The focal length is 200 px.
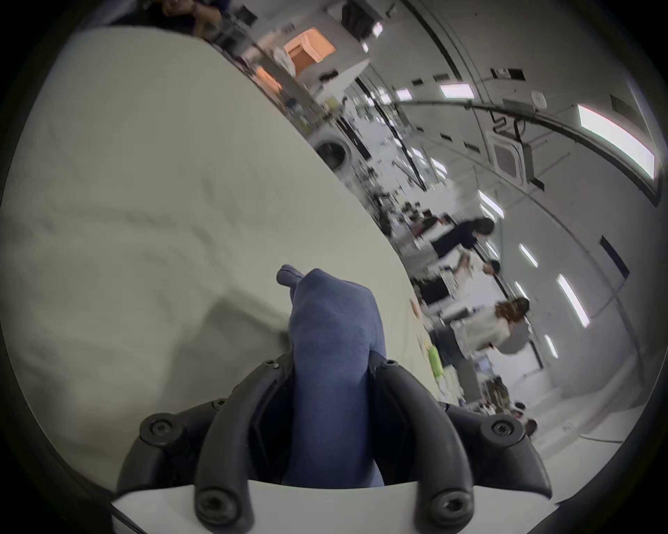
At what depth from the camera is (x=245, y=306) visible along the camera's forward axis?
193 mm

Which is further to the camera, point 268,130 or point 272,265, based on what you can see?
point 268,130

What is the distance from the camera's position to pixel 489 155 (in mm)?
5199

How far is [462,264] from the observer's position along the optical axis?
2.387 m

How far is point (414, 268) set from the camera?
2.094 meters

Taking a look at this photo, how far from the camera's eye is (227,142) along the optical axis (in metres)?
0.283

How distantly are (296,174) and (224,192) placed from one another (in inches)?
12.03

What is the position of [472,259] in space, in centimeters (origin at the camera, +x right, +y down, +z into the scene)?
(191.9, -10.6, 230.6)

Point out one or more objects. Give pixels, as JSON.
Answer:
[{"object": "bunched shirt", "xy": [332, 361]}]

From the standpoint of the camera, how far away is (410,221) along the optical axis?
5.095m

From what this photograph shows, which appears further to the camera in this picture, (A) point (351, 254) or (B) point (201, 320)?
(A) point (351, 254)

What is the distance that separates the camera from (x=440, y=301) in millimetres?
2611

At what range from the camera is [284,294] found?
0.835 ft

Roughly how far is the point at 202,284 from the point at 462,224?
7.753 feet

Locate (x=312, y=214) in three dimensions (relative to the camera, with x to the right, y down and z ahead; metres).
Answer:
(-0.052, -0.127, 0.459)

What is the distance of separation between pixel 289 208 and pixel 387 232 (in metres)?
5.044

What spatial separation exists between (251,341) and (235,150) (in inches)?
12.95

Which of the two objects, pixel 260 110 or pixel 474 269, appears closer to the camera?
pixel 260 110
